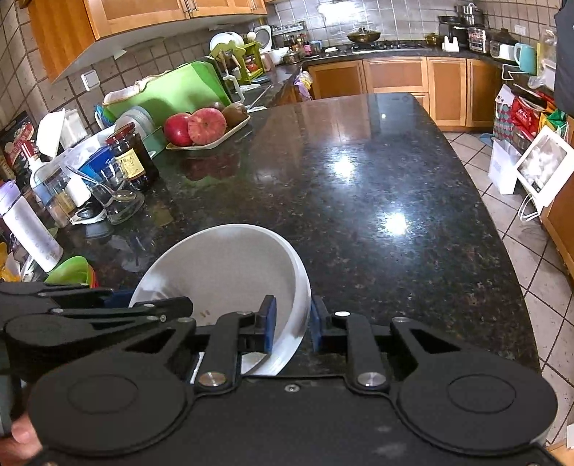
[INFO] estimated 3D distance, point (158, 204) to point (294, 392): 1.4ft
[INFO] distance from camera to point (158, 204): 1.3ft
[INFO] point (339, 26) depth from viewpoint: 7.2ft
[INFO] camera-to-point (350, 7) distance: 6.6ft
